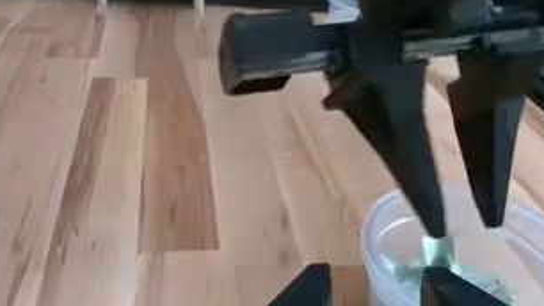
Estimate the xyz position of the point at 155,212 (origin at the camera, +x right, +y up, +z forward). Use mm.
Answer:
(-71, -38, 365)

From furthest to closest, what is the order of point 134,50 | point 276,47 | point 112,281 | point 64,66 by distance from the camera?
point 134,50
point 64,66
point 112,281
point 276,47

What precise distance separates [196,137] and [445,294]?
1.226 ft

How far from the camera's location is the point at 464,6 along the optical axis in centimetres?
22.0

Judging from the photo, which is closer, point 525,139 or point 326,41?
point 326,41

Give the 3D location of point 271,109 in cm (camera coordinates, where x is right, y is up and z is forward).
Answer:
(0.1, 3.7, 50.1)

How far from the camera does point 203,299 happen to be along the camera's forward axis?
11.93 inches

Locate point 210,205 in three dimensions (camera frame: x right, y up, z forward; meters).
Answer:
(-0.038, -0.034, 0.375)

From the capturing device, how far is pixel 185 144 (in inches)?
17.25

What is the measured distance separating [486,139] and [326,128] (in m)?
0.24

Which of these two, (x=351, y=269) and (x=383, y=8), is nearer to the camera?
(x=383, y=8)

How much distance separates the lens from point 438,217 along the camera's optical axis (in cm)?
24.5

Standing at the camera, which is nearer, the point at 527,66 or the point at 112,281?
the point at 527,66

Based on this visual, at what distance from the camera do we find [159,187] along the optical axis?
38.8 cm

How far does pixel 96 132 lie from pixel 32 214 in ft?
0.34

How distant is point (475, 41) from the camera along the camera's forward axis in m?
0.23

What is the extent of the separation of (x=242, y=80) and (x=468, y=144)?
0.11 metres

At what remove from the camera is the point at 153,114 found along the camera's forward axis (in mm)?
475

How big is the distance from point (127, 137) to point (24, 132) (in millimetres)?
71

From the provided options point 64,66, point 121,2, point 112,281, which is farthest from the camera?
point 121,2

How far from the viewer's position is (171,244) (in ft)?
1.11

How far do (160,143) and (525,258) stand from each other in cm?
26.9

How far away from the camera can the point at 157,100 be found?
1.632ft
